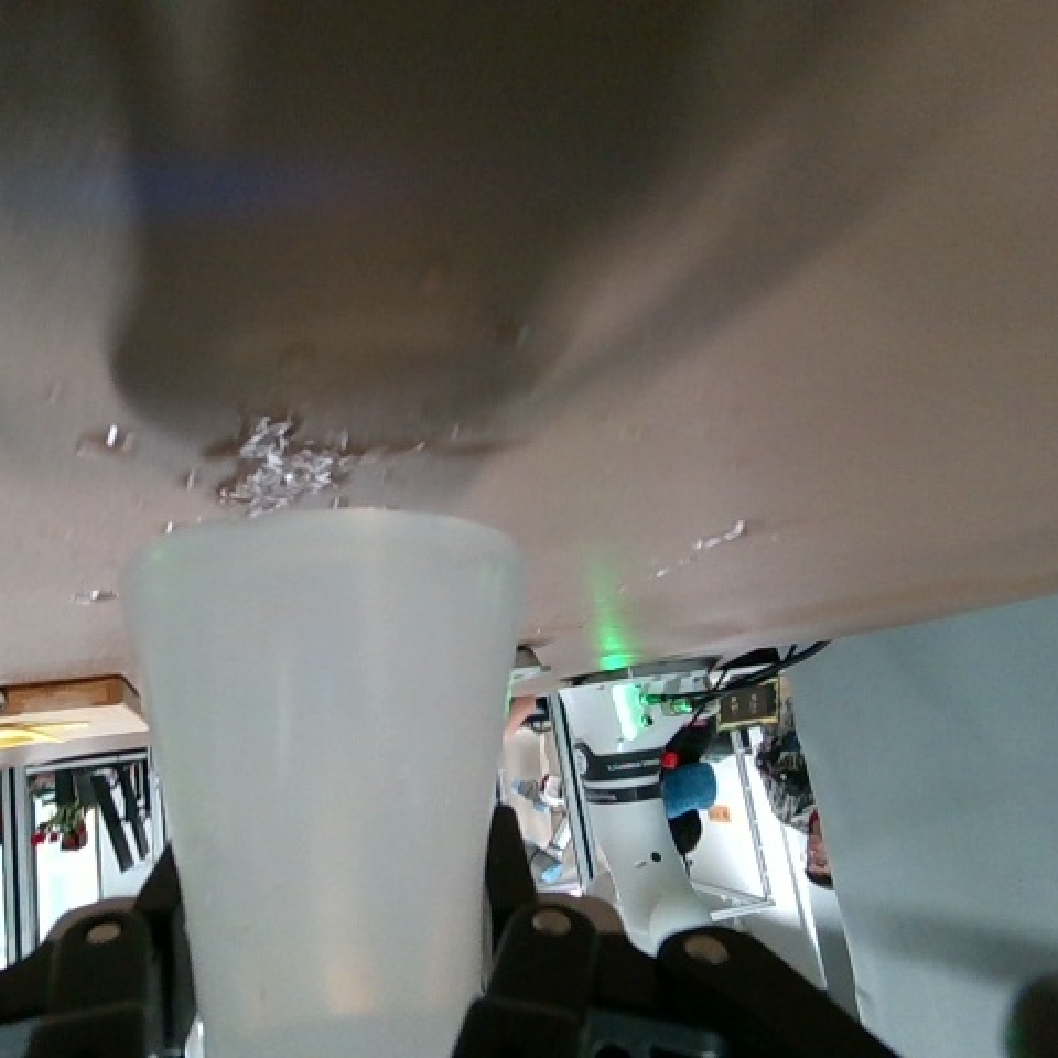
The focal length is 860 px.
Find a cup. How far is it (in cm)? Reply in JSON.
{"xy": [325, 651], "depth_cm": 11.2}
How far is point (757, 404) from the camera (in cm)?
17.8
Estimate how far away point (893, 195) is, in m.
0.11
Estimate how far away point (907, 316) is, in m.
0.14
